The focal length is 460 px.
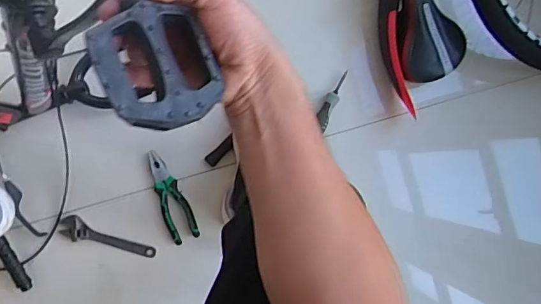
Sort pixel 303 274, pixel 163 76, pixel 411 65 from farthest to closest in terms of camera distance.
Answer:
pixel 411 65 > pixel 303 274 > pixel 163 76

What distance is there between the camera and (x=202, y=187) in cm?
90.1

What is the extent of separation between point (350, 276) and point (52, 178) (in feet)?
2.345

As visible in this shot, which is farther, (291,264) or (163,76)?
(291,264)

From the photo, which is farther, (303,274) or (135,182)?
(135,182)

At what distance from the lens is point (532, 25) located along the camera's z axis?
79.0 cm

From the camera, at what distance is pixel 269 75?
354 mm

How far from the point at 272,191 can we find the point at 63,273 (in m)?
0.689

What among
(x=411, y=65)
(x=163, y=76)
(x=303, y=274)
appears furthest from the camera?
(x=411, y=65)

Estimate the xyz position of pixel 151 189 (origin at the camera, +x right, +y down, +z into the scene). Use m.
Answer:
(-0.233, 0.073, 0.895)

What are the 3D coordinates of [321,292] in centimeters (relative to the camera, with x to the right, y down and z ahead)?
(3.8, 10.5, 34.1)

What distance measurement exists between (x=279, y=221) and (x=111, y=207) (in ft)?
2.038

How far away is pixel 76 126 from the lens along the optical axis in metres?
0.858

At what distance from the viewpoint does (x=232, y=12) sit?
0.325 metres

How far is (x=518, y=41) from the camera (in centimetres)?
85.8

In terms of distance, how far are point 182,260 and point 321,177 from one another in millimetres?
631

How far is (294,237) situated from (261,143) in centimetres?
7.7

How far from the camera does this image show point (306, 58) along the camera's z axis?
935 mm

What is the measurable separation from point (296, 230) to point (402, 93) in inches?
22.73

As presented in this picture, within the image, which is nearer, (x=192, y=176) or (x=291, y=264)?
(x=291, y=264)

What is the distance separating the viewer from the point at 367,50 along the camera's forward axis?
908 millimetres

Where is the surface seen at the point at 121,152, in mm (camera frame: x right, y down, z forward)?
(-286, 2, 879)

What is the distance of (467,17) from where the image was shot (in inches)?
38.88
